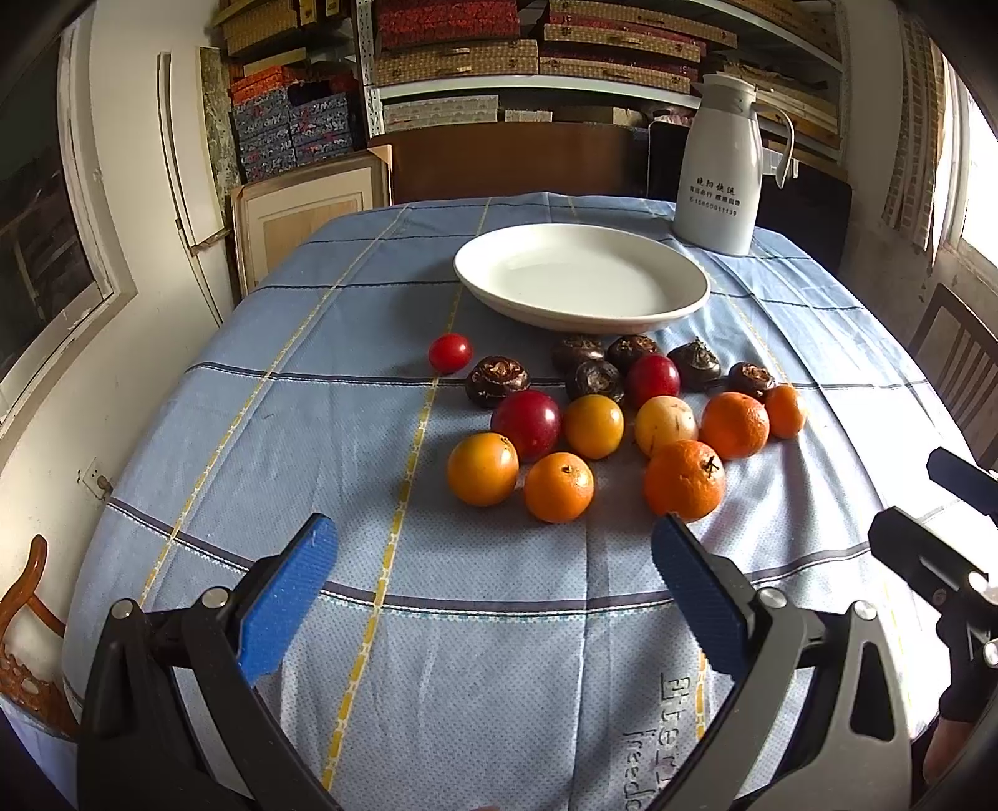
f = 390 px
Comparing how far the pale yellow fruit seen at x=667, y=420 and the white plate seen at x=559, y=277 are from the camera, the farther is the white plate.
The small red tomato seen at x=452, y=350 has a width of 0.033 metres.
